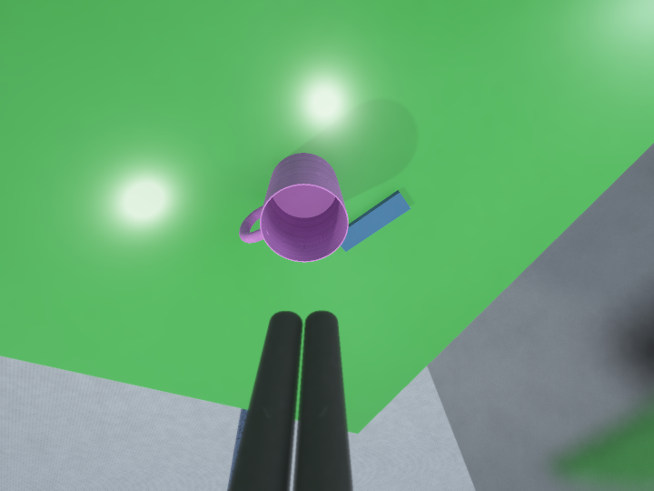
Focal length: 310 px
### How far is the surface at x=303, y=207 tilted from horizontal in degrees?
0°

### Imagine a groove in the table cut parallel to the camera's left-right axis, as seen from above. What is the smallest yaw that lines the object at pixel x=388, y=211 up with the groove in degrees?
38°

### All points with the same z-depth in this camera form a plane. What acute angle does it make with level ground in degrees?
32°

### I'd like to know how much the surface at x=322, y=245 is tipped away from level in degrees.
90°

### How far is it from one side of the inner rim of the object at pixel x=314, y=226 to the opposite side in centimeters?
7.2 cm

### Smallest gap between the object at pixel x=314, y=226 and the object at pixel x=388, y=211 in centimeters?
3.1 cm

